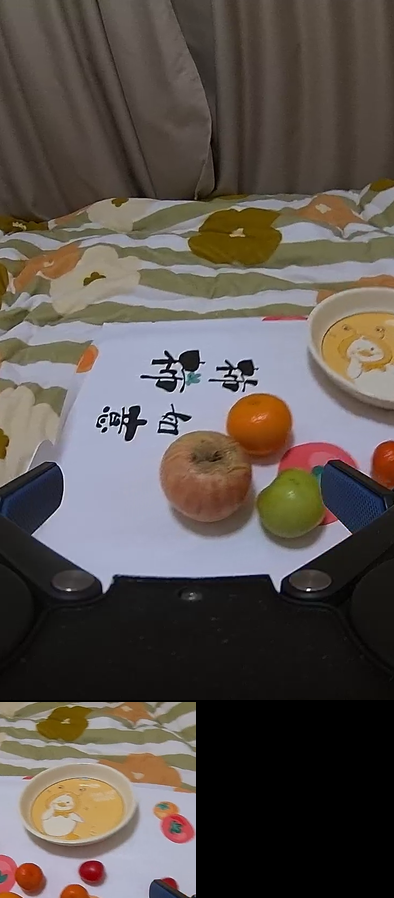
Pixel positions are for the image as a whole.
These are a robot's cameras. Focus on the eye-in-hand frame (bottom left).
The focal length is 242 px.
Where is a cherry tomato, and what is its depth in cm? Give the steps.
Position in the image: (91, 871)
Edges: (78, 872), (105, 872)
Size in pixels = 105 - 78 = 27 px
True size ≈ 3.7 cm
Distance from the camera = focal length * true size / size in pixels = 242 * 3.7 / 27 = 33.2 cm
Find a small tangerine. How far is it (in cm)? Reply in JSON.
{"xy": [74, 897], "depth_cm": 28.4}
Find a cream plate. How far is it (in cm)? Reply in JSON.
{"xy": [126, 787], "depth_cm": 41.0}
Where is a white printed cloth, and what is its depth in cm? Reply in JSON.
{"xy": [131, 858], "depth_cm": 34.5}
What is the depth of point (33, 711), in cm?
115.6
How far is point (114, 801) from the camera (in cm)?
41.7
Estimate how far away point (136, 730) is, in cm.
86.1
